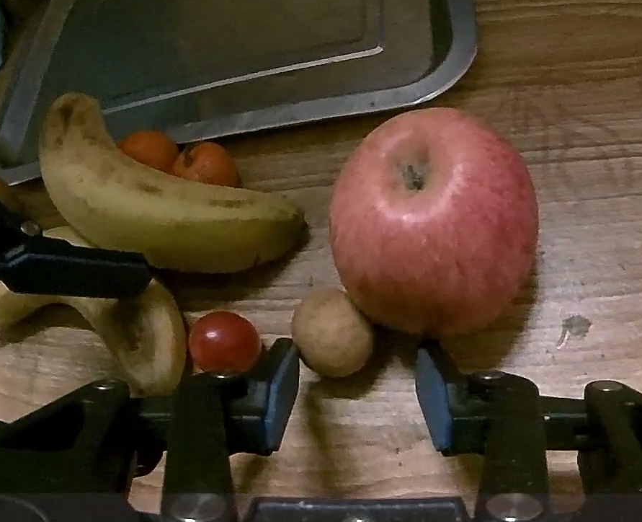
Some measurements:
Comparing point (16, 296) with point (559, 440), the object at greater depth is point (16, 296).
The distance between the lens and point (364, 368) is one hundred eighty millimetres.
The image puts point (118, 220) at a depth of one hundred eighty-nine millimetres.
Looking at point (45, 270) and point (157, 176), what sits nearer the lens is point (45, 270).
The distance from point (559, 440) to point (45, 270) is one hundred forty-four millimetres.
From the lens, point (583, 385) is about one hundred fifty-one millimetres away.
